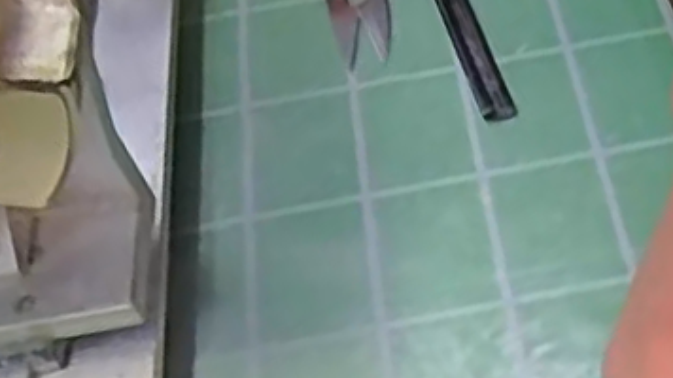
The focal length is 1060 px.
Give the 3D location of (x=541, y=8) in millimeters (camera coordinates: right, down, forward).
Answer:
(73, -65, 373)

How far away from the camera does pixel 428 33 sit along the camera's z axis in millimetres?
376

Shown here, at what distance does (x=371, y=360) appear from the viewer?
0.314 meters

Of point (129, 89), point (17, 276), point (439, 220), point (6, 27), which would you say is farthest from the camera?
point (129, 89)

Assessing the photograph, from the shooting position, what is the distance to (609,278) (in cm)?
31.0

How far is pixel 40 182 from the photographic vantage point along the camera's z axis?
0.229 metres

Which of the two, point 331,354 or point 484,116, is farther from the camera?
point 484,116

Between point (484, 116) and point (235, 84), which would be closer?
point (484, 116)

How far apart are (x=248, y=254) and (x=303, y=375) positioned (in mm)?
47

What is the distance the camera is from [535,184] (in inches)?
13.16

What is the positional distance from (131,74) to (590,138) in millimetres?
157

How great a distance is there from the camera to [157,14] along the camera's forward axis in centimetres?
39.0

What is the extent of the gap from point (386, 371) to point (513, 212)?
0.063m

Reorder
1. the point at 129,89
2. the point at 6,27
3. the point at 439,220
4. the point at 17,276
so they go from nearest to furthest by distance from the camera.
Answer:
the point at 6,27 → the point at 17,276 → the point at 439,220 → the point at 129,89

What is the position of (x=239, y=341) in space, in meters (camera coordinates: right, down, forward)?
(-0.028, 0.045, 0.327)

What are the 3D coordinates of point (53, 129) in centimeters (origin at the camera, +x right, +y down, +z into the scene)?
(-5.4, -1.2, 21.7)

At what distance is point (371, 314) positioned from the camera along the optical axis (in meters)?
0.321

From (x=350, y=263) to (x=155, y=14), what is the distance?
0.124 meters

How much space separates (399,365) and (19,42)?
0.149 metres

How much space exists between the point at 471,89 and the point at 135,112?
111 millimetres

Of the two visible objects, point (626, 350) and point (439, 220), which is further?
point (439, 220)

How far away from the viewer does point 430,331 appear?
31.4 centimetres

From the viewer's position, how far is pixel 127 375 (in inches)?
11.98
